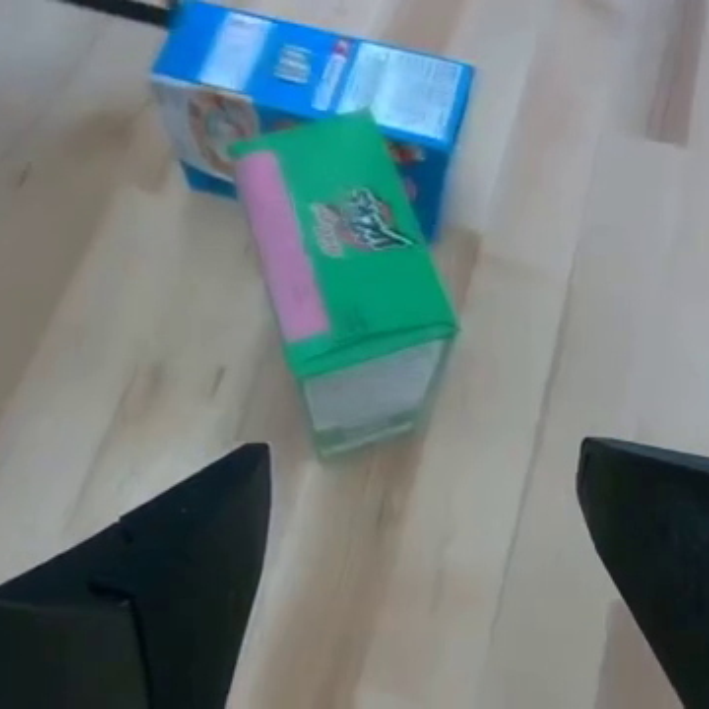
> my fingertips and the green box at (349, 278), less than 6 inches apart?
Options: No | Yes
Yes
